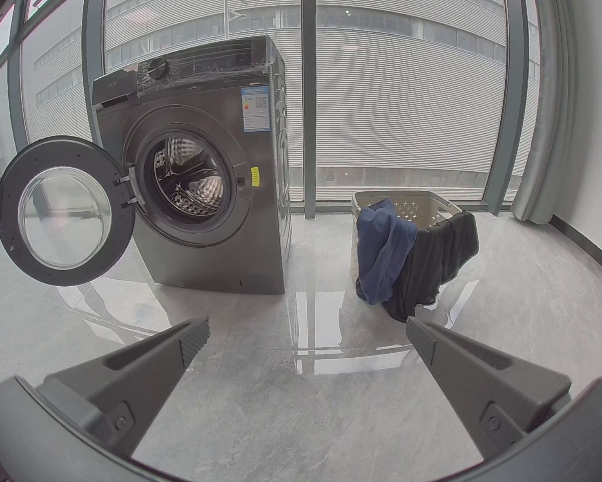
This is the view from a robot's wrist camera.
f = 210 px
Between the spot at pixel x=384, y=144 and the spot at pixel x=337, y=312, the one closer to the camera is the spot at pixel x=337, y=312.
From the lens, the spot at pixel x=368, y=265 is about 62 cm away.
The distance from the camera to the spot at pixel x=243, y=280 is 78 cm.
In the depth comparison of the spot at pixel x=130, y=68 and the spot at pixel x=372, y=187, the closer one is the spot at pixel x=130, y=68.
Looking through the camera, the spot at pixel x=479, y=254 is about 98 cm away.
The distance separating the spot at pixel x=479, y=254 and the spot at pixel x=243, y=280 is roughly 123 cm.
